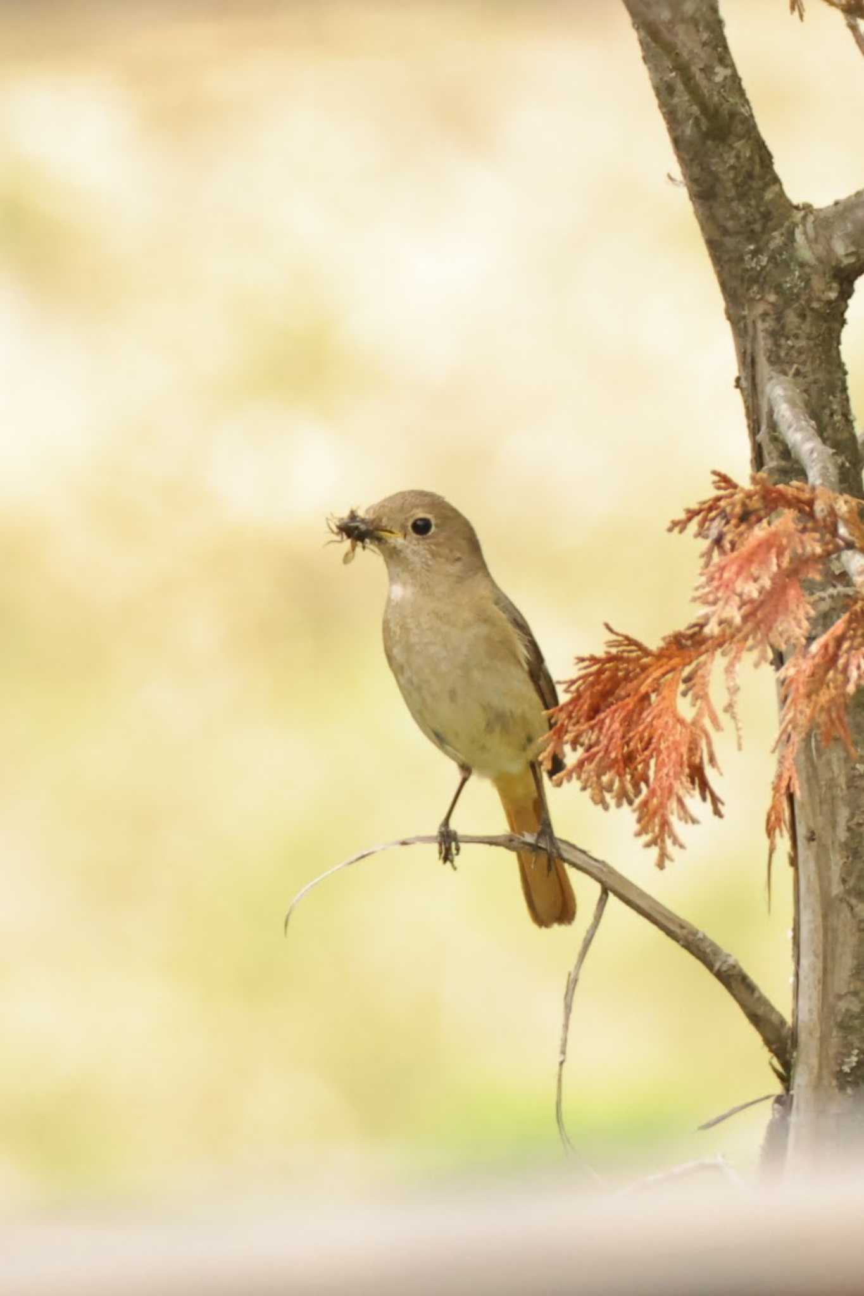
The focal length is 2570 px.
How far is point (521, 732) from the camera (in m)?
0.852
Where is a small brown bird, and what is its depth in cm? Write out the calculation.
Position in the image: (469, 672)
Edges: (399, 494), (563, 922)
Apparent span = √((563 − 399)² + (922 − 494)²) = 458 px
Physical span ≈ 15.1 cm
Depth = focal length × physical span / apparent span = 2570 × 15.1 / 458 = 84.7 cm
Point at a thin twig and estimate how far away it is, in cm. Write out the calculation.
Position in the image: (638, 906)
Edges: (371, 848), (790, 1031)
Apparent span = √((790 − 371)² + (1031 − 848)²) = 457 px
Physical span ≈ 12.0 cm
Depth = focal length × physical span / apparent span = 2570 × 12.0 / 457 = 67.5 cm
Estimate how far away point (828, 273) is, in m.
0.658
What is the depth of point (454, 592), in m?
0.850
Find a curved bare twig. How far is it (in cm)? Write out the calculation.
Position in the image: (565, 1024)
Edges: (565, 1151), (601, 886)
Apparent span = √((601 − 565)² + (1151 − 886)²) = 267 px
Physical span ≈ 7.0 cm
Depth = focal length × physical span / apparent span = 2570 × 7.0 / 267 = 67.4 cm
